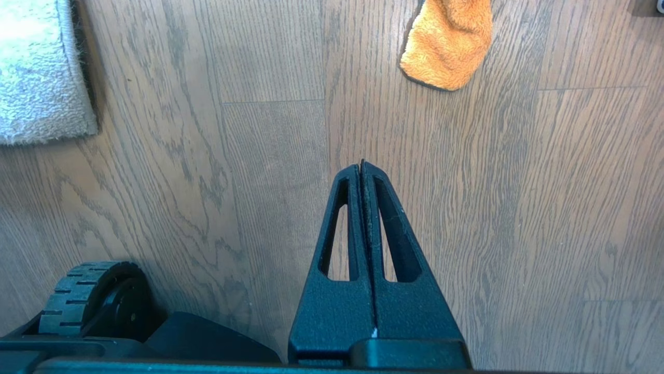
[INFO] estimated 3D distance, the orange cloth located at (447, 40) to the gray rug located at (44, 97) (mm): 467
